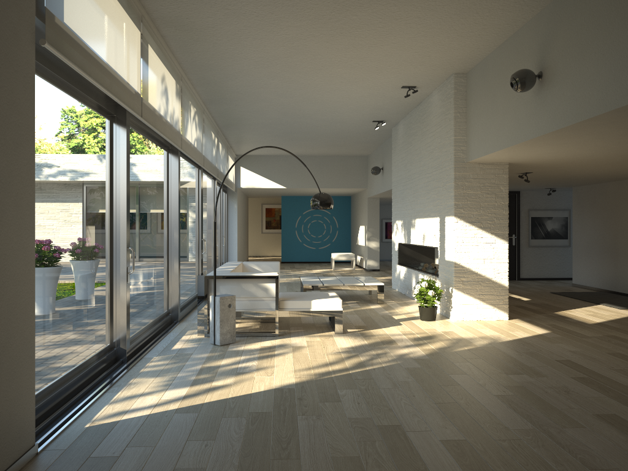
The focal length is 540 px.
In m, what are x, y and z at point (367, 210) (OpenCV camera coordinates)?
(1.42, -0.49, 14.41)

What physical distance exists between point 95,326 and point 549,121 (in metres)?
4.10

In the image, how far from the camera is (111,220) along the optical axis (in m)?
4.64

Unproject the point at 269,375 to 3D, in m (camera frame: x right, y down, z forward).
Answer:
(-0.34, 1.14, 4.21)

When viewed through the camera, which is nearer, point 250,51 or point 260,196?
point 250,51

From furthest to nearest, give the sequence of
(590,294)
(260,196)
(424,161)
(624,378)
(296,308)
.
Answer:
1. (260,196)
2. (590,294)
3. (424,161)
4. (296,308)
5. (624,378)

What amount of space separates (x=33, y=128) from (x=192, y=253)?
5169mm

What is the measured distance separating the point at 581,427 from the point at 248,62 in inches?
195

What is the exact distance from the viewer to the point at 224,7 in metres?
4.71

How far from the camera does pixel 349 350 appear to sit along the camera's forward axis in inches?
200

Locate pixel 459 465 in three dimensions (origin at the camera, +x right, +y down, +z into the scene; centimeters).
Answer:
(70, 114, 261)

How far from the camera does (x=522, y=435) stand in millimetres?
2993

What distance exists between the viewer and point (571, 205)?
39.2ft

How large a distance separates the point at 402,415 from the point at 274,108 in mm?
6297

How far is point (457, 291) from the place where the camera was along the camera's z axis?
6.69 m

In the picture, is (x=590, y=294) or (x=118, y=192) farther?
(x=590, y=294)

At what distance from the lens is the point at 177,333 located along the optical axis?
19.3ft

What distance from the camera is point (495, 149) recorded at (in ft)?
19.0

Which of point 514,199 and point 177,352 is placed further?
point 514,199

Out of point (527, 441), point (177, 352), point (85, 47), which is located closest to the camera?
point (527, 441)

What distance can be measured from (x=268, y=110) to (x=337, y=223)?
9.32 meters

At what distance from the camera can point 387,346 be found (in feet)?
17.2

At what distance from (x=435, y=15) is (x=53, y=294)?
3.88 meters
